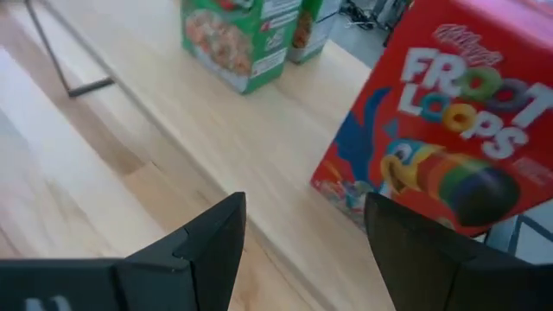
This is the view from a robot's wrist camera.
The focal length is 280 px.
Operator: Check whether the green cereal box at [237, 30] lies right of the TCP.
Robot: No
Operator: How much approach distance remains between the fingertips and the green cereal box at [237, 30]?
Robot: Around 97 millimetres
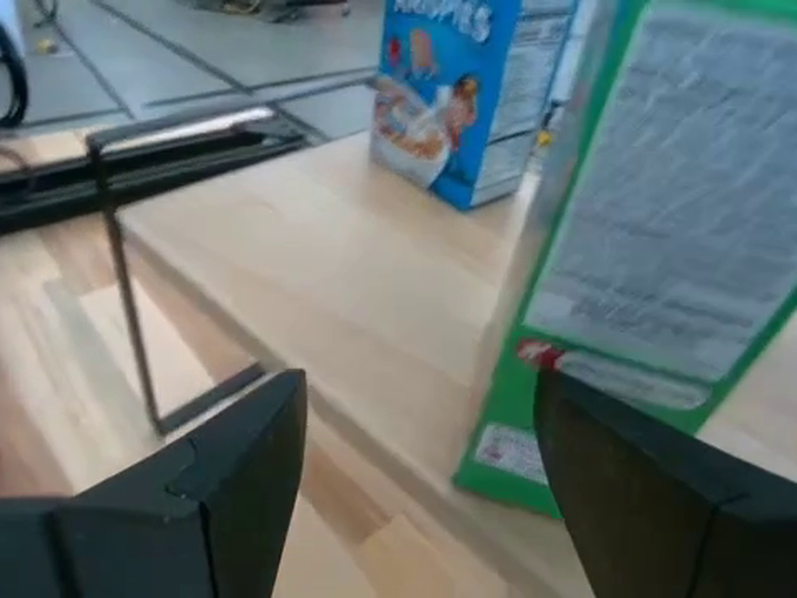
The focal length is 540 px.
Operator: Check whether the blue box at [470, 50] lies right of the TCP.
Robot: Yes
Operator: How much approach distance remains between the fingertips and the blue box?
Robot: Around 151 millimetres
